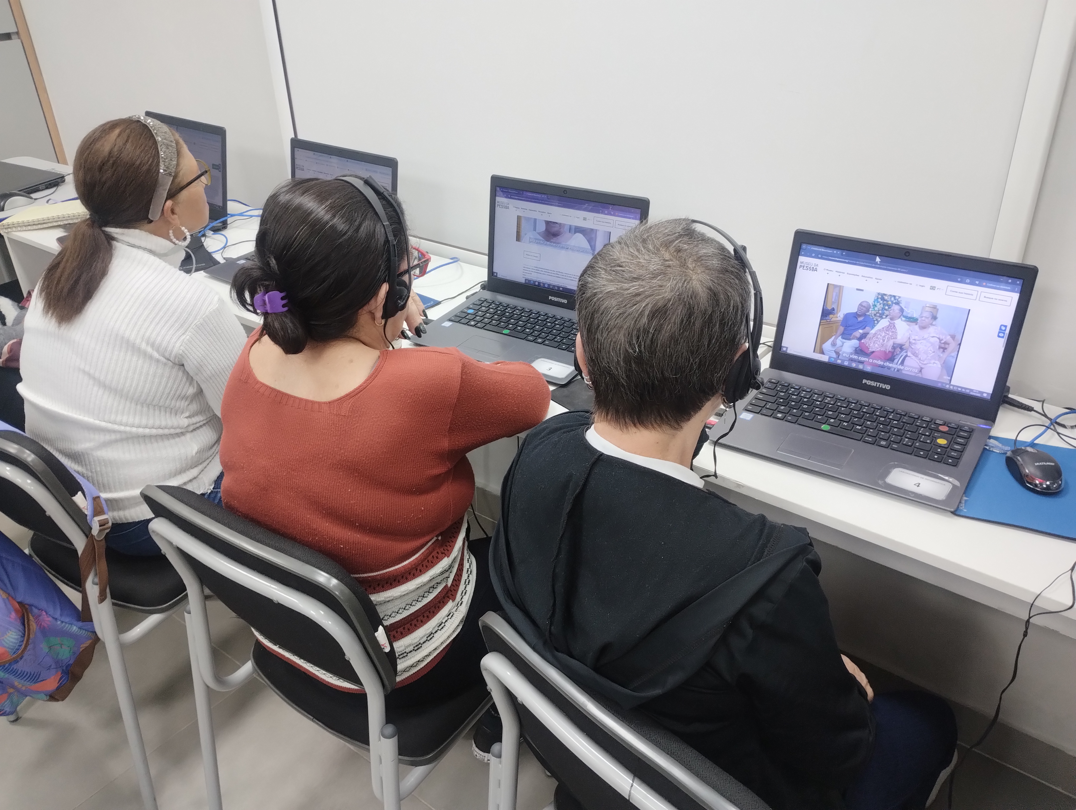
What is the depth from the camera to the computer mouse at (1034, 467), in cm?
115.9
